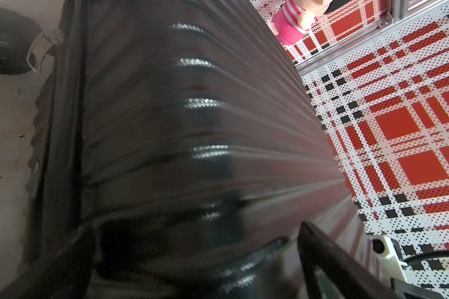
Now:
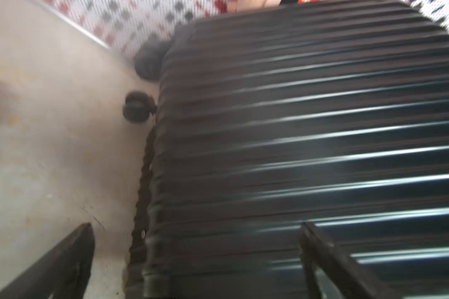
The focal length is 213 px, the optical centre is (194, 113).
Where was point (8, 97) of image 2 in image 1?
out of view
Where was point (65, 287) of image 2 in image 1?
on the gripper
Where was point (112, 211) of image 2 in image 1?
out of view
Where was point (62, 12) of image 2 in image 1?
out of view
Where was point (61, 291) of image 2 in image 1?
on the gripper
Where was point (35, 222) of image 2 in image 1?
out of view
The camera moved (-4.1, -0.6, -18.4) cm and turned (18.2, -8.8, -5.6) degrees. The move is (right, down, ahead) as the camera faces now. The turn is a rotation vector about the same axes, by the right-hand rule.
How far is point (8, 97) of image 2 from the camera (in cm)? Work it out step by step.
Same point in image 1: out of view, so can't triangulate
Estimated depth ≈ 31.1 cm
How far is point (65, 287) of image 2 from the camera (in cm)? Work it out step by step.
Same point in image 1: it moves with the camera, so can't triangulate
Estimated depth ≈ 8.2 cm
